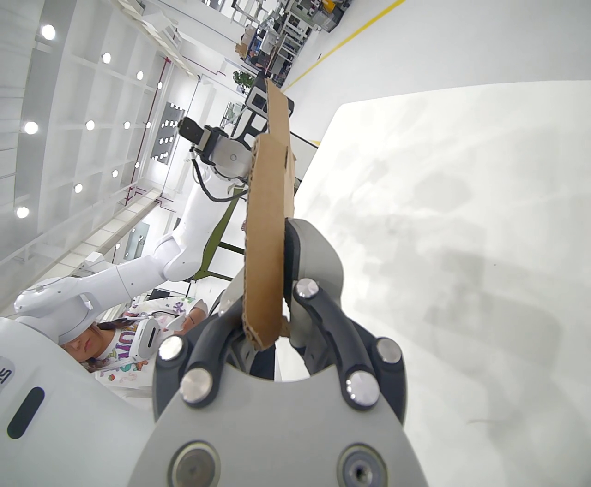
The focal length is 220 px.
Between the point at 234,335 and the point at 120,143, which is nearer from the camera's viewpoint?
the point at 234,335

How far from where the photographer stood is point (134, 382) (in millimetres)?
718

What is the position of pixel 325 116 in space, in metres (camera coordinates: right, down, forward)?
(0.356, -1.087, 2.095)

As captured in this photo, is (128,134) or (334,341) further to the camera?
(128,134)

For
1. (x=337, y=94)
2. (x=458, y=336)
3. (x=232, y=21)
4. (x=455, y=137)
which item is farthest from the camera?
(x=232, y=21)

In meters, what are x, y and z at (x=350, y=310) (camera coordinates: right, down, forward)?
(0.099, 0.129, 0.348)

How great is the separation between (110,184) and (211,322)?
717.4cm

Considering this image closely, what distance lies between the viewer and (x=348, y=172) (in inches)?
18.58

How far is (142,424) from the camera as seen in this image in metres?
0.38

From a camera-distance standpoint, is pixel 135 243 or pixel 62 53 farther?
pixel 135 243

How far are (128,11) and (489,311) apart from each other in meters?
5.89

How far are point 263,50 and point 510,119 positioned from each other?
525.8cm

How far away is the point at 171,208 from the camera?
5.78m

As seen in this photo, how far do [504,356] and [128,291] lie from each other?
649mm

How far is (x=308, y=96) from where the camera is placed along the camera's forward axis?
108.69 inches

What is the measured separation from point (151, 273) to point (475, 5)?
1.81m

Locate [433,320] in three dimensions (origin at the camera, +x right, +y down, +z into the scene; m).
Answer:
(0.157, 0.099, 0.228)

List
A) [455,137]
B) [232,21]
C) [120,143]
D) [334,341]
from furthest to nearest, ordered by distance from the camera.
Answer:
[120,143] > [232,21] > [455,137] > [334,341]

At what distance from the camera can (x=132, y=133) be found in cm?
554.2

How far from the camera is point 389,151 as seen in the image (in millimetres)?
381

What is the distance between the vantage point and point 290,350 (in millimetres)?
463

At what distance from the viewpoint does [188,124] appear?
233 millimetres

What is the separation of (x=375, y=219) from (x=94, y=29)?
18.698ft
